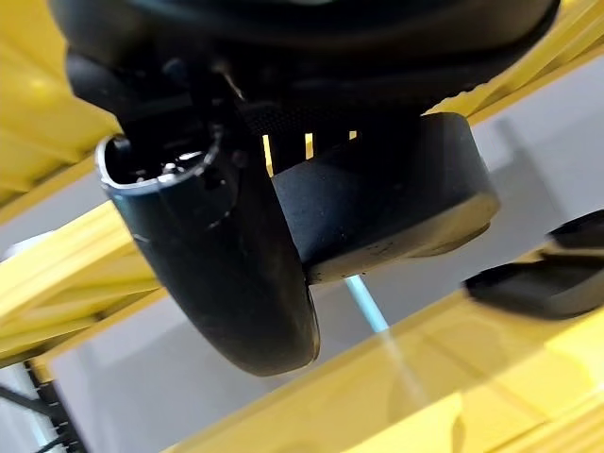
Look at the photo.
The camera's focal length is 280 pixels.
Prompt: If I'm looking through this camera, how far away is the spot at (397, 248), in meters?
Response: From the viewpoint of this photo, the spot at (397, 248) is 0.082 m away.

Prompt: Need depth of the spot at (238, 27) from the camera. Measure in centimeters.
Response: From the viewpoint of this photo, the spot at (238, 27) is 4.3 cm away.

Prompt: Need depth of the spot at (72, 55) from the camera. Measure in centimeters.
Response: From the lens, the spot at (72, 55) is about 5.2 cm away.

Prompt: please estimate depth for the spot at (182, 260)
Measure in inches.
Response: Relative to the camera, the spot at (182, 260) sits at a depth of 2.5 in.

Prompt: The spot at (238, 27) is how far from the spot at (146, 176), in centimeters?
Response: The direct distance between the spot at (146, 176) and the spot at (238, 27) works out to 3.5 cm.

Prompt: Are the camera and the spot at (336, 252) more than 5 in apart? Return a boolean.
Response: False

